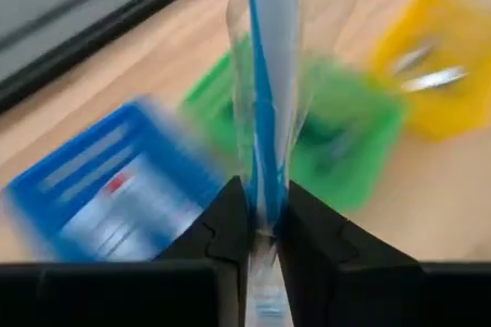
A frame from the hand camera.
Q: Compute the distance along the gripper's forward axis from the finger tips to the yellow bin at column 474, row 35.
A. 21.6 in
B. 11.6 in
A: B
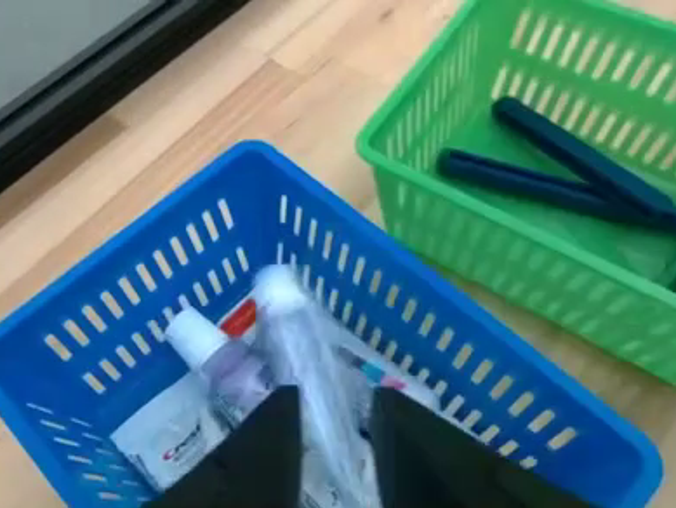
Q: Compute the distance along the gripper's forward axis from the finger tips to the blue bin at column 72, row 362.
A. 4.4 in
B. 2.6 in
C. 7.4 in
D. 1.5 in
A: B
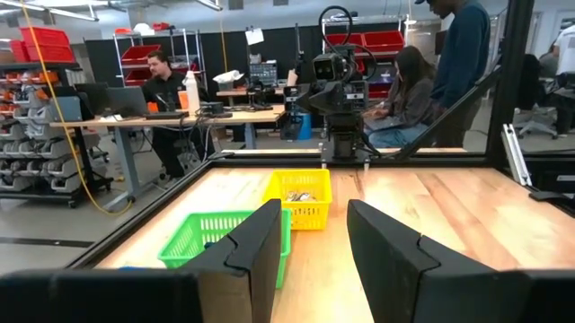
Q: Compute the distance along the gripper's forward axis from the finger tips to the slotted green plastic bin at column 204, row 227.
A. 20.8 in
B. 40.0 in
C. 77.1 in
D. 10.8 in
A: D
